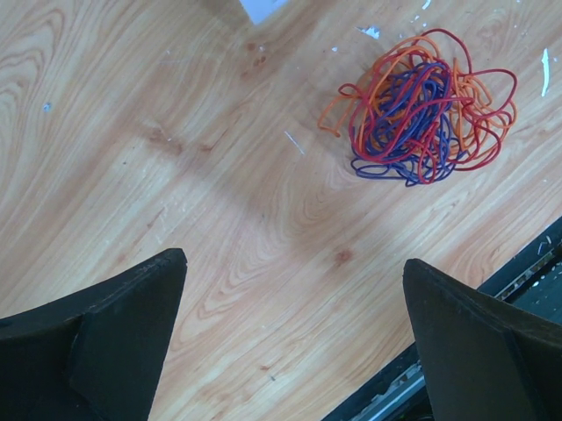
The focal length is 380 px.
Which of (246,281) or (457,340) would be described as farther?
(246,281)

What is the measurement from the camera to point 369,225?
1.019ft

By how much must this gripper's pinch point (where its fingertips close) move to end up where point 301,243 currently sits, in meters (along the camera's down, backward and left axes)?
(0.007, -0.164, -0.012)

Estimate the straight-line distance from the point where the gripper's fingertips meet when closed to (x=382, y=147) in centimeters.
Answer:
13.4

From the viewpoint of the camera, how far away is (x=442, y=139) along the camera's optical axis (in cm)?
25.1

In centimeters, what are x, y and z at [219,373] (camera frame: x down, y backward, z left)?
(15.1, -35.1, 5.6)

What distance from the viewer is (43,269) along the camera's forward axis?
1.014ft

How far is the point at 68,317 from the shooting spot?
0.268 ft

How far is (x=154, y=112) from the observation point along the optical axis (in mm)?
275

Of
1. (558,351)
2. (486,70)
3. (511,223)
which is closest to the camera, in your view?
(558,351)

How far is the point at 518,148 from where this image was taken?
29.5 centimetres

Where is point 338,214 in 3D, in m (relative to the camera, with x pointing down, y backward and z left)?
(0.003, -0.306, -0.047)

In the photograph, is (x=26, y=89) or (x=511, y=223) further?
(x=511, y=223)

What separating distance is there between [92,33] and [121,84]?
35mm

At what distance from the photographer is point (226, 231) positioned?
12.06 inches

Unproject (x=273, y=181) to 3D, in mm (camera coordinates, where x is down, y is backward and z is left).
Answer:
(-23, -295, 6)

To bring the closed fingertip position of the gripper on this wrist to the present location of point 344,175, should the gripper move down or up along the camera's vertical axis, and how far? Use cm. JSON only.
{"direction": "up", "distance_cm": 4.7}

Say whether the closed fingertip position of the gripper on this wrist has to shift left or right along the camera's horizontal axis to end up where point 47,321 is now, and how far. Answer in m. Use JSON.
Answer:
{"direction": "left", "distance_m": 0.052}

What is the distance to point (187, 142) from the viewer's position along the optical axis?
0.282m

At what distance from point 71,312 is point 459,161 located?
279mm

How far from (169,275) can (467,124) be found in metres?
0.239

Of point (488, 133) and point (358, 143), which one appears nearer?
point (358, 143)

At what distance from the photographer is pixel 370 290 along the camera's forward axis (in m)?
0.331

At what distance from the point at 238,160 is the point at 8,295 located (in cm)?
22.1

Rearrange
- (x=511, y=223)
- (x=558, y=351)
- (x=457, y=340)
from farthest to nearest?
(x=511, y=223)
(x=457, y=340)
(x=558, y=351)

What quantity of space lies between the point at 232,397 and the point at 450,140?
0.299m

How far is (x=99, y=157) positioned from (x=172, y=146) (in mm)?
54
